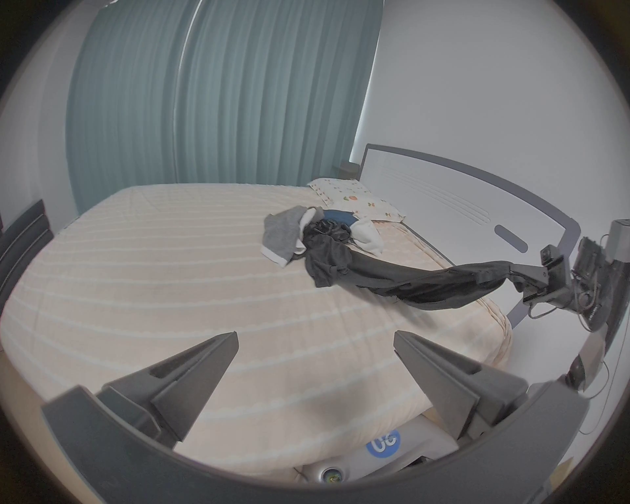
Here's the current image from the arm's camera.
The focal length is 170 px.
- I'd like to know the distance between the spot at 368,331 and the spot at 468,256.
A. 38.8 inches B. 24.0 inches C. 14.9 inches D. 9.2 inches
- B
- As seen in the photo, which lies farther from the camera: the spot at 447,255 or the spot at 368,331?
A. the spot at 447,255 B. the spot at 368,331
- A
- Could you estimate how far the spot at 328,163 is from the camera?
A. 95.2 inches B. 65.4 inches
- B
- How far from the spot at 277,221 is the spot at 184,161?
A. 57.6 inches B. 29.2 inches
- A
- Guess how far the spot at 184,161 is from the lens.
A. 48.1 inches B. 25.4 inches C. 13.4 inches D. 7.0 inches
- A
- The spot at 222,152 closer than 100 inches to the lens?
A. Yes B. No
- A
- Please compute the straight-line distance between the spot at 222,152 and the spot at 447,255.
A. 269.0 inches B. 139.2 inches C. 72.0 inches D. 520.0 inches
- C
